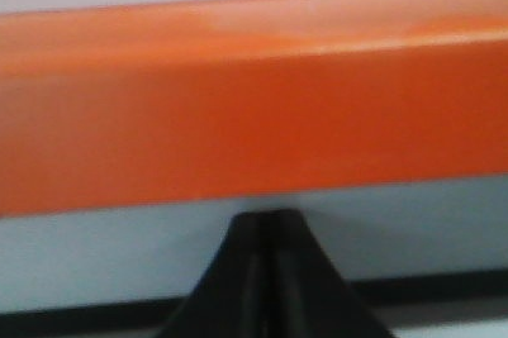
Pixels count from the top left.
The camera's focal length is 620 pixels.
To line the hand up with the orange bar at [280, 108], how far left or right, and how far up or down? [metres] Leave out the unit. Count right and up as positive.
(0.00, 0.04)
